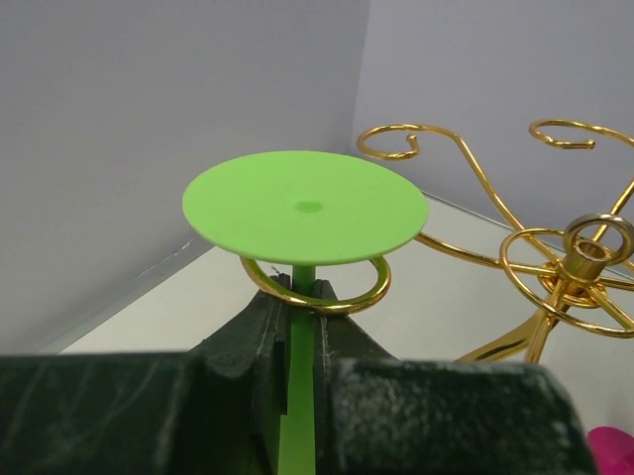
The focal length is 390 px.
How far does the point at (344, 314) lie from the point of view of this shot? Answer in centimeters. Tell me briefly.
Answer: 10.4cm or so.
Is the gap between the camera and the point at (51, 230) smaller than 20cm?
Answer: no
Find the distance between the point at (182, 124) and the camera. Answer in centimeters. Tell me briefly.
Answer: Roughly 50.4cm.
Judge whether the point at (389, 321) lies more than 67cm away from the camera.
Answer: no
